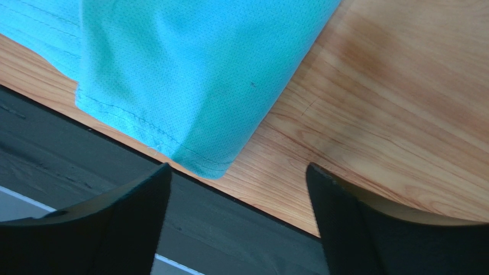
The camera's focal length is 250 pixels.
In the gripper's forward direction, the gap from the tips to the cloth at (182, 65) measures 2.3 centimeters.
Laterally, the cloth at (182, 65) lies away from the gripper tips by 2.9 centimeters left.
